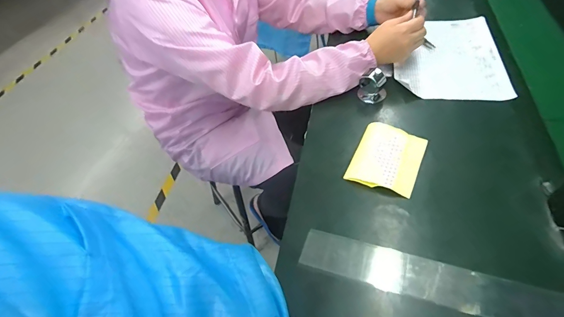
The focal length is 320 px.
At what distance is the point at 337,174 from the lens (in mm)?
497

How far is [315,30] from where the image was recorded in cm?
79.3

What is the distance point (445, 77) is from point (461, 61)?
0.077 metres

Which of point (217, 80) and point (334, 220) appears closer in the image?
point (334, 220)

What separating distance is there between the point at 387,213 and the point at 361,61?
0.965 ft

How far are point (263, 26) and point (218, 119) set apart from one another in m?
0.811

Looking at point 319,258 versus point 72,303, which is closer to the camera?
point 72,303

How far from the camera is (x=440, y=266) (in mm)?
380

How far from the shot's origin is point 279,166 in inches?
29.32

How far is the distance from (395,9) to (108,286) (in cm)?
73.1

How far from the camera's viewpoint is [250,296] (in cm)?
25.2

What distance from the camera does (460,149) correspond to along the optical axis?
1.651 feet

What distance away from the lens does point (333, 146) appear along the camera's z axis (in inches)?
21.18

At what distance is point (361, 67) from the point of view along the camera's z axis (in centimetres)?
58.8

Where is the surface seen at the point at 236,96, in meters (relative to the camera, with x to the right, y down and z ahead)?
(-0.083, -0.115, 0.590)

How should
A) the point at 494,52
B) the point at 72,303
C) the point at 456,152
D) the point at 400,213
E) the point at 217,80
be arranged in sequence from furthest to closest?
1. the point at 494,52
2. the point at 217,80
3. the point at 456,152
4. the point at 400,213
5. the point at 72,303

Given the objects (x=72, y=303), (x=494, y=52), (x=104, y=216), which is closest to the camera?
(x=72, y=303)

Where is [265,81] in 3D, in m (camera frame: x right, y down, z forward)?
(-0.030, -0.143, 0.583)

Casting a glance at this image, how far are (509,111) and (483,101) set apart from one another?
0.046 m

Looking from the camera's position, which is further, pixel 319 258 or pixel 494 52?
pixel 494 52

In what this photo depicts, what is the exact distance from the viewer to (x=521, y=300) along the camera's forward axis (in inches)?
13.74

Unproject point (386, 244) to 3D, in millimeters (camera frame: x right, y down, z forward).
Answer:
(136, 111, 413)

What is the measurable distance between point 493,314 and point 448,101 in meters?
0.364
